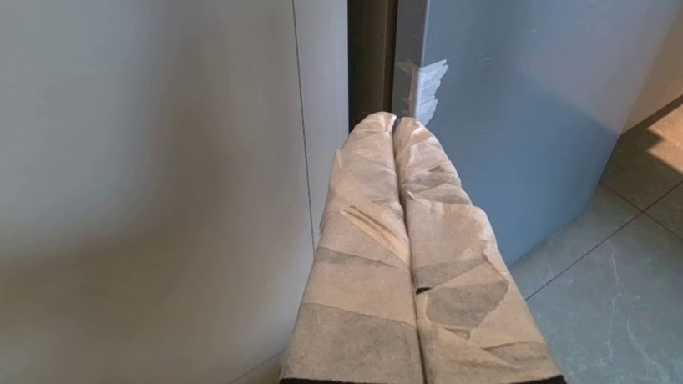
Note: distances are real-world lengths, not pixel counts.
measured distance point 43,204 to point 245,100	22 centimeters
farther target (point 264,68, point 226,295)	Point 226,295
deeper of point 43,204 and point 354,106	Point 354,106
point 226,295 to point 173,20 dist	43 centimeters
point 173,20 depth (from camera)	48 centimeters
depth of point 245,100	59 centimeters
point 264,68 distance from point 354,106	20 centimeters
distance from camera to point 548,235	125 centimeters
